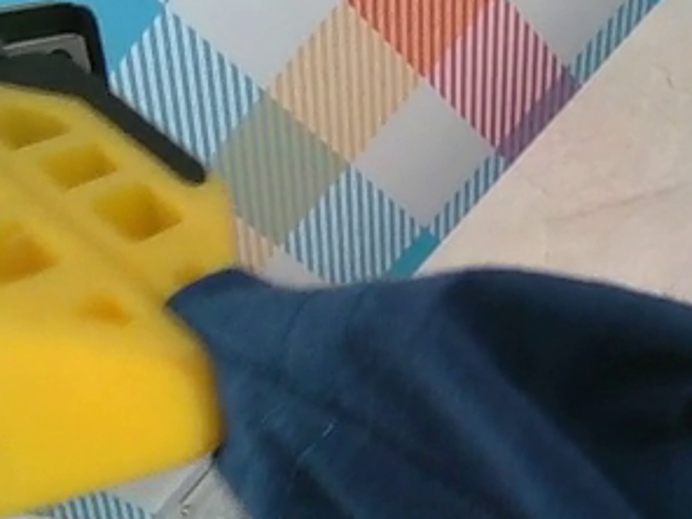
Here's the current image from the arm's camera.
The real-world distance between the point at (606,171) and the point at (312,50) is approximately 23.4 centimetres.
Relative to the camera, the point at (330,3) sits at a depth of 68.9 centimetres.
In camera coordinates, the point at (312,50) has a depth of 69.7 centimetres.
